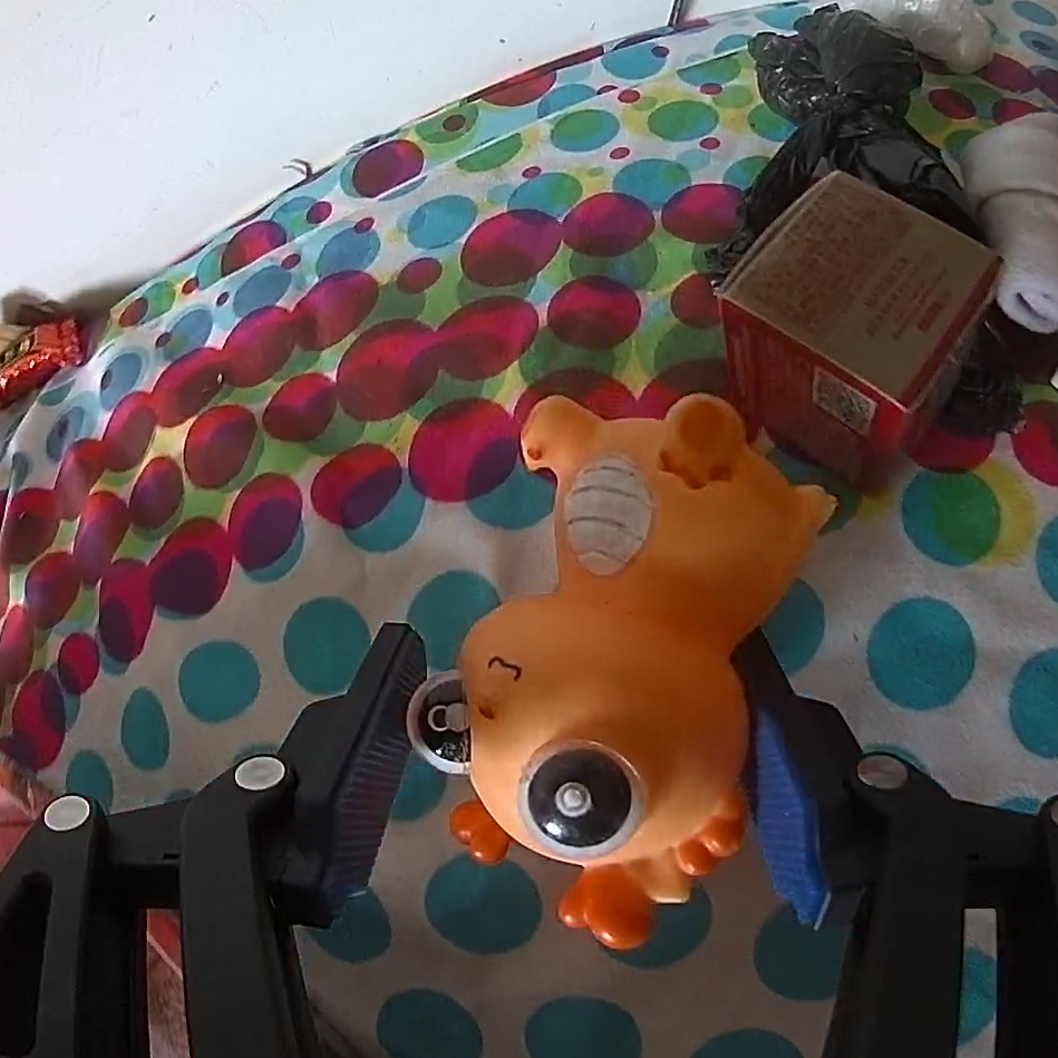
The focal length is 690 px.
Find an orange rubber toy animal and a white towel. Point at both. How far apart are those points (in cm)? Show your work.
Orange rubber toy animal: pixel (608, 708), depth ≈ 8.7 cm
White towel: pixel (1035, 194), depth ≈ 12.2 cm
Difference across the image ≈ 13.8 cm
Depth difference = 12.2 - 8.7 = 3.5 cm
Distance = √(difference across the image² + depth difference²) = √(13.8² + 3.5²) = 14.2 cm
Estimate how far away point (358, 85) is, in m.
0.222
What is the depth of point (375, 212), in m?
0.224
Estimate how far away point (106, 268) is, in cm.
23.9
